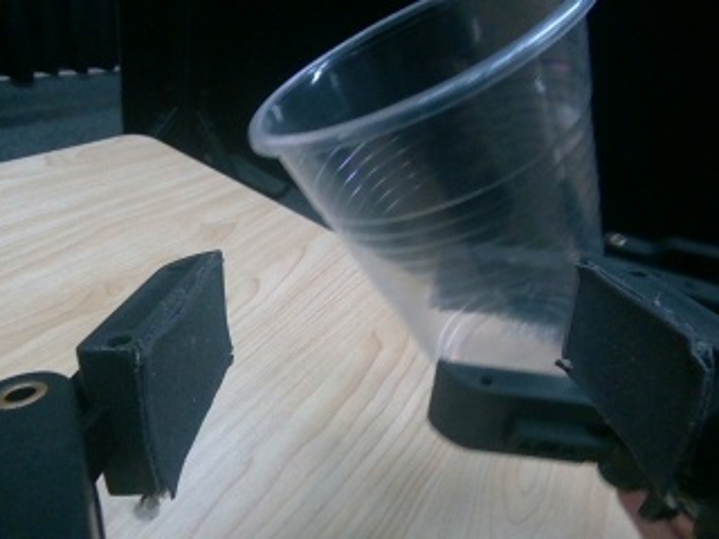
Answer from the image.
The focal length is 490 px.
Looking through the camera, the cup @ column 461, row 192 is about 0.09 m away.
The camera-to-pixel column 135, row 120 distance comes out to 1.37 m.
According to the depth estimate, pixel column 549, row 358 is 0.12 m from the camera.
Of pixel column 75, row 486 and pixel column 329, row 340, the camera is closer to pixel column 75, row 486.
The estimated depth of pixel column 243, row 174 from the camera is 1.37 m.
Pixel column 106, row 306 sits 0.31 m from the camera.
